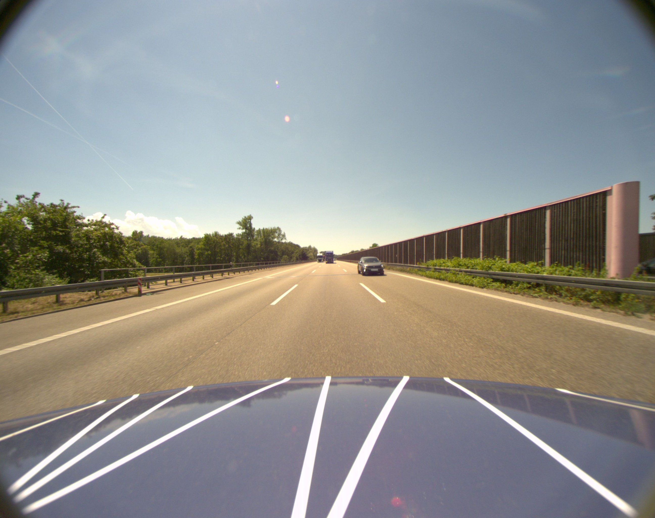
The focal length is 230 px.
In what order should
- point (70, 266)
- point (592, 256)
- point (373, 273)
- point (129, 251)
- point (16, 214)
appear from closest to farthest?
1. point (592, 256)
2. point (16, 214)
3. point (70, 266)
4. point (129, 251)
5. point (373, 273)

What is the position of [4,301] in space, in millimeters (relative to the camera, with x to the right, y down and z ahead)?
(-11227, 1387, 7975)

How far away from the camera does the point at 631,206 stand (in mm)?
6655

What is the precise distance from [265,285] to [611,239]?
49.6 feet

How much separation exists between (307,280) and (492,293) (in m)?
11.2

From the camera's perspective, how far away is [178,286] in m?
13.9

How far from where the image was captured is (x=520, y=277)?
28.1ft

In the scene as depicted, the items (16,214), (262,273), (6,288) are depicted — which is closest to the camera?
(6,288)

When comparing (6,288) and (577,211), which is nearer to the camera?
(577,211)

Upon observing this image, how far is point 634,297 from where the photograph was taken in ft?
17.8

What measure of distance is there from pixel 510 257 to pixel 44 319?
17989 mm

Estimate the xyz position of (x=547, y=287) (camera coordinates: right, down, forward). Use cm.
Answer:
(719, 84, 754)

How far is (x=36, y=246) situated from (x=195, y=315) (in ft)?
37.6

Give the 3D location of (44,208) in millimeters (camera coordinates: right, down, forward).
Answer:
(-16599, -3103, 13426)

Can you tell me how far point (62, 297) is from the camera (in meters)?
7.94

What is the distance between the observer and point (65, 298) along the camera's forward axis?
905 cm

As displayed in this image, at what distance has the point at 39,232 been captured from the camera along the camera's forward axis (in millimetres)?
11749

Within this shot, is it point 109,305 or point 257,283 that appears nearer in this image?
point 109,305

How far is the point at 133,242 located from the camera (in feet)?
51.1

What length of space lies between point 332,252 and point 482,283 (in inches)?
2597

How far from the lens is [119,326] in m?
6.06

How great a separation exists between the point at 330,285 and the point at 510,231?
9.58 m

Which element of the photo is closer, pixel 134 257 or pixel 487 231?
pixel 487 231
